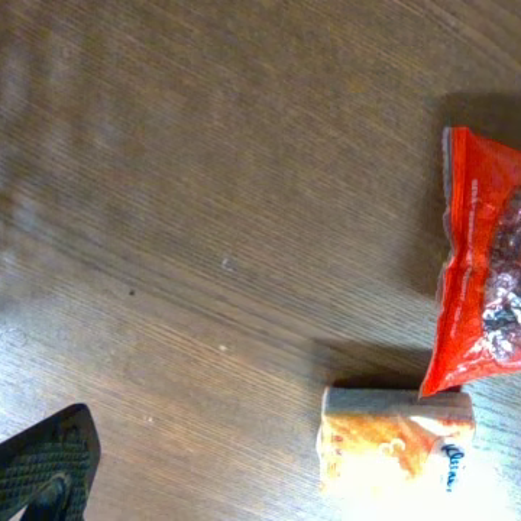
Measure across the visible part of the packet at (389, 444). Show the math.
True size: about 7.3 cm
Opposite edges: (317, 442), (469, 447)
Apparent size = sqrt((469 - 317)^2 + (447 - 442)^2) = 152 px
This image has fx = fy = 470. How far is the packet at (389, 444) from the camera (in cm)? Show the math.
Distance from the camera = focal length * true size / apparent size = 470 * 7.3 / 152 = 22.6 cm
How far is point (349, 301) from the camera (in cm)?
22.9
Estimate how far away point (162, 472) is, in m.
0.27
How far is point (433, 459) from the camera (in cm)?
22.1
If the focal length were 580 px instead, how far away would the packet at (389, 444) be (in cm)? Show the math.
Distance from the camera = focal length * true size / apparent size = 580 * 7.3 / 152 = 27.9 cm
